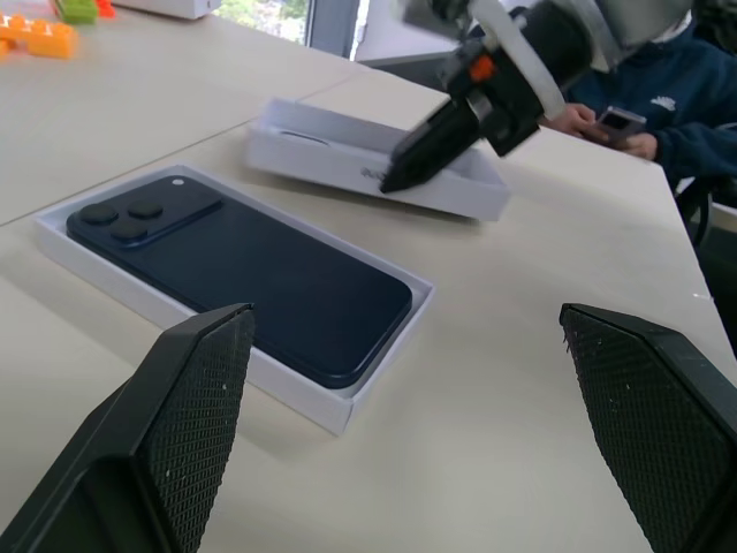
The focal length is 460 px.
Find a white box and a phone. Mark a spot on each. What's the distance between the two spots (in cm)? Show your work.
White box: at (297, 141), depth ~ 29.5 cm
Phone: at (615, 129), depth ~ 87.6 cm
Gap across the image ~ 56.3 cm
Depth gap = 87.6 - 29.5 = 58.1 cm
Distance = sqrt(gap across the image**2 + depth gap**2) = sqrt(56.3**2 + 58.1**2) = 80.9 cm
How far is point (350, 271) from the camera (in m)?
0.235
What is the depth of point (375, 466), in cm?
17.2
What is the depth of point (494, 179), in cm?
33.1
